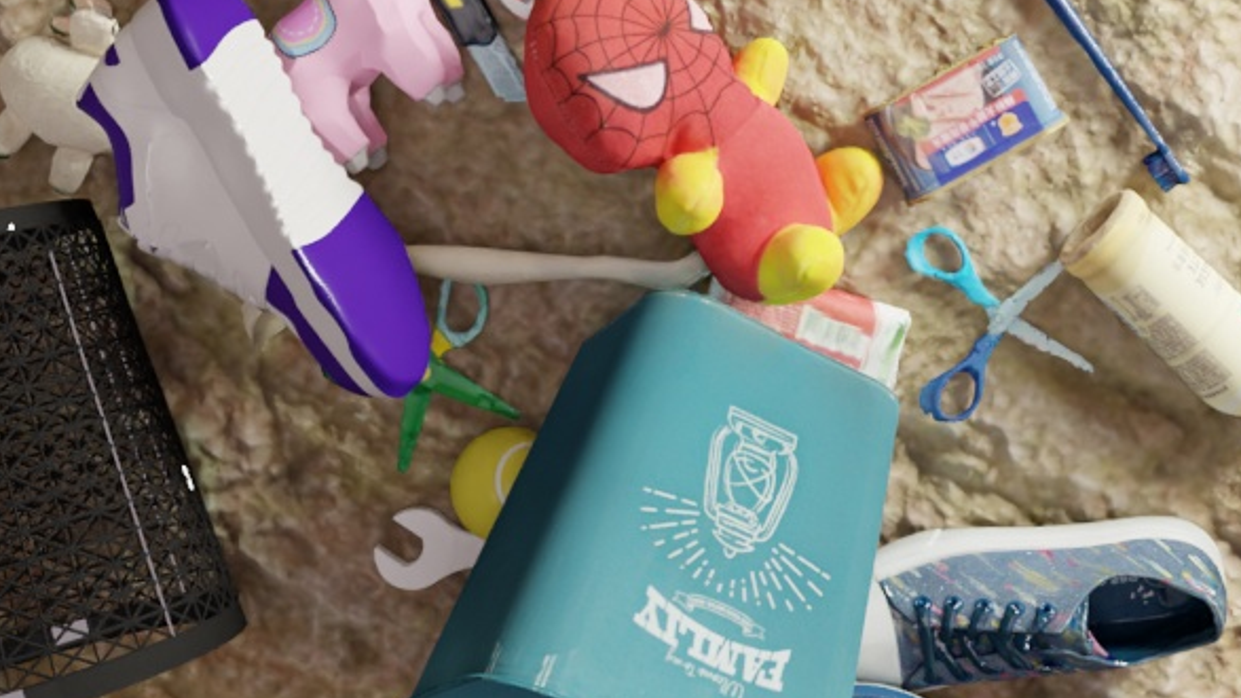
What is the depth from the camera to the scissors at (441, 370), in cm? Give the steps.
Edge pixels: (480, 284), (402, 472)
Actual span across the view: about 11.6 cm
Apparent span = sqrt((480 - 402)^2 + (472 - 284)^2) = 204 px
Focal length: about 1940 px
Distance = focal length * actual span / apparent span = 1940 * 11.6 / 204 = 110.3 cm
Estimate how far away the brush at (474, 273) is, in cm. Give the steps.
Edge pixels: (244, 320), (701, 258)
Actual span across the view: about 25.5 cm
Apparent span = sqrt((701 - 244)^2 + (320 - 258)^2) = 461 px
Distance = focal length * actual span / apparent span = 1940 * 25.5 / 461 = 107.3 cm
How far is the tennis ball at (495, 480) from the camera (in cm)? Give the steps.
Edge pixels: (520, 425), (470, 533)
Actual span across the view: about 6.6 cm
Apparent span = sqrt((520 - 470)^2 + (533 - 425)^2) = 119 px
Distance = focal length * actual span / apparent span = 1940 * 6.6 / 119 = 107.6 cm
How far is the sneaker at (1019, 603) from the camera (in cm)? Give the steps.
Edge pixels: (867, 617), (1225, 577)
Actual span across the view: about 19.8 cm
Apparent span = sqrt((1225 - 867)^2 + (617 - 577)^2) = 360 px
Distance = focal length * actual span / apparent span = 1940 * 19.8 / 360 = 106.7 cm
